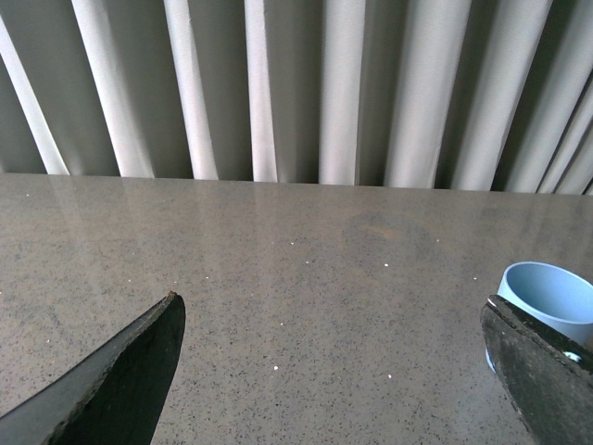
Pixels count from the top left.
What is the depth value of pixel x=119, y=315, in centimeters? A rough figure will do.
~42cm
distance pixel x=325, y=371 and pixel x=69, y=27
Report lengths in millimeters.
~668mm
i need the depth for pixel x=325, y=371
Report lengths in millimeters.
~361mm
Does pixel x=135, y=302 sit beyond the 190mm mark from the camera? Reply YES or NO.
YES
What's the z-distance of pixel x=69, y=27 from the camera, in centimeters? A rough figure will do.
~61cm
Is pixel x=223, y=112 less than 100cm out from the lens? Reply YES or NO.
YES
